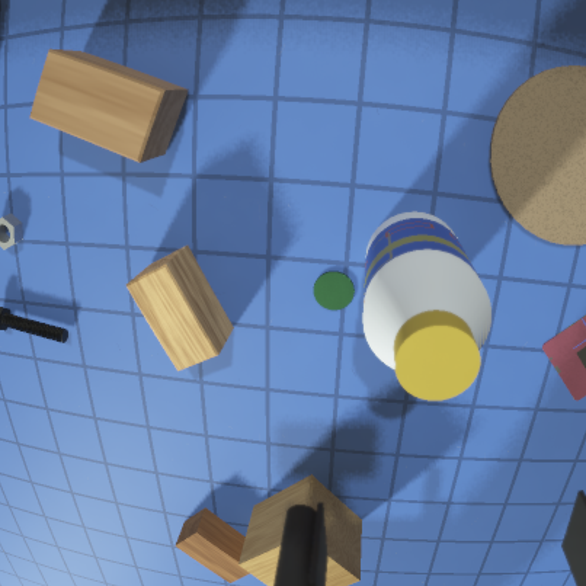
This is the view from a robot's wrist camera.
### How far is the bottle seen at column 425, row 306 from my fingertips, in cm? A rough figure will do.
9 cm

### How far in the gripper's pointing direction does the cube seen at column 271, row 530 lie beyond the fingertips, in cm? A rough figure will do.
15 cm

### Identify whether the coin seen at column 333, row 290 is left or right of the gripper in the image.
left

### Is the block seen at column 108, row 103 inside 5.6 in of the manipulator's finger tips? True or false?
false

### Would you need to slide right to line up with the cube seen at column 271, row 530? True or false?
false

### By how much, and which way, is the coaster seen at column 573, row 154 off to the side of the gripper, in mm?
right 91 mm

